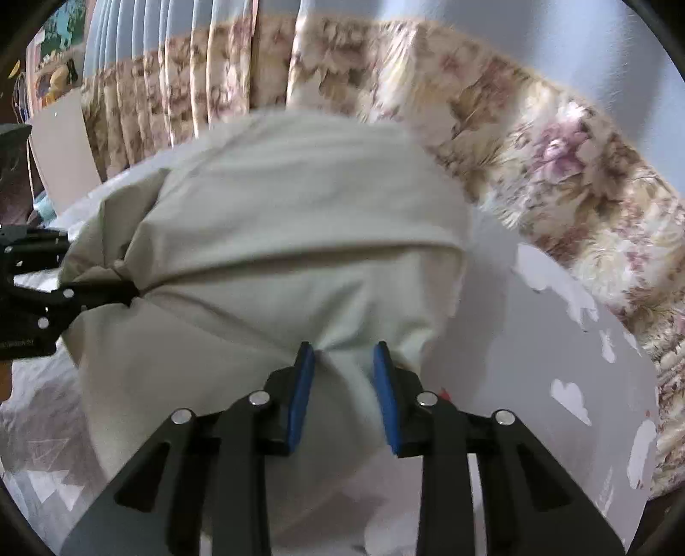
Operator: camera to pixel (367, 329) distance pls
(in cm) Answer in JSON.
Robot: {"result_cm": 12.0}
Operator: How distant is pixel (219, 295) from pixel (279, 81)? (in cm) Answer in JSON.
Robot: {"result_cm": 57.3}
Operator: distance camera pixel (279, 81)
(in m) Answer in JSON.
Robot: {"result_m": 0.452}
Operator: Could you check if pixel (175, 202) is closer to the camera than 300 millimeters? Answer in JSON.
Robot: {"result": true}
